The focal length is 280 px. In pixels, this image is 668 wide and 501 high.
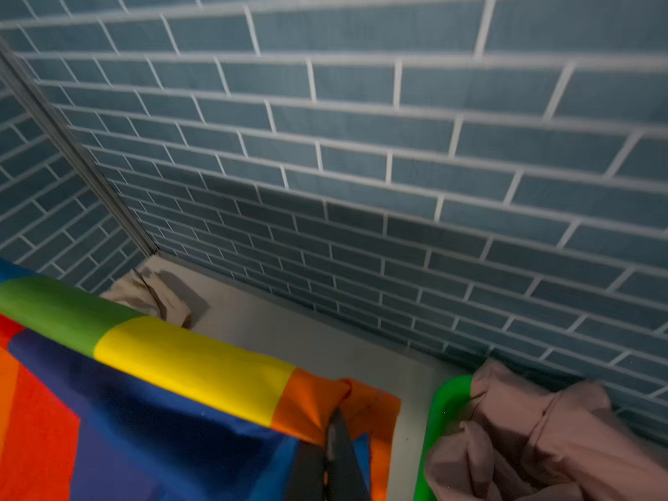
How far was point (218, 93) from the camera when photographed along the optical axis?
370mm

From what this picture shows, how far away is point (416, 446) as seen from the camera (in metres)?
0.46

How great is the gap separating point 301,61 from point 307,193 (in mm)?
165

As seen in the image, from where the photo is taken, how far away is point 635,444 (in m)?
0.34

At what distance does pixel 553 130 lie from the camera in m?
0.24

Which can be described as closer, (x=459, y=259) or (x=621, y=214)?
(x=621, y=214)

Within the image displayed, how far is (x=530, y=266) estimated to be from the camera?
33.7 cm

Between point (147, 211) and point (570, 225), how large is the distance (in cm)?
81.5

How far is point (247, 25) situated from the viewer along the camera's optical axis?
297 millimetres

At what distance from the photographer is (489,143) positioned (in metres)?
0.27

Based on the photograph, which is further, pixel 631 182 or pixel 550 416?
pixel 550 416

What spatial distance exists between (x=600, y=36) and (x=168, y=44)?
0.42 meters

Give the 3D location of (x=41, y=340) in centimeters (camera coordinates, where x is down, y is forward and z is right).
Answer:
(3.8, 12.0, -13.4)

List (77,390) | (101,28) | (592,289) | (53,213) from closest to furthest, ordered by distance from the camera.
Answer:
(77,390)
(592,289)
(101,28)
(53,213)

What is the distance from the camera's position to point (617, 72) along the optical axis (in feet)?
0.68

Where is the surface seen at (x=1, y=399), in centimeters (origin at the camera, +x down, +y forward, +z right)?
(7.8, 14.6, -18.7)

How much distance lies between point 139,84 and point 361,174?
361mm

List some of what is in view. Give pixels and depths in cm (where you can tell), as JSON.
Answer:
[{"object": "pink shorts", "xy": [543, 433], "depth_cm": 37.2}, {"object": "green mesh basket", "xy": [441, 412]}]
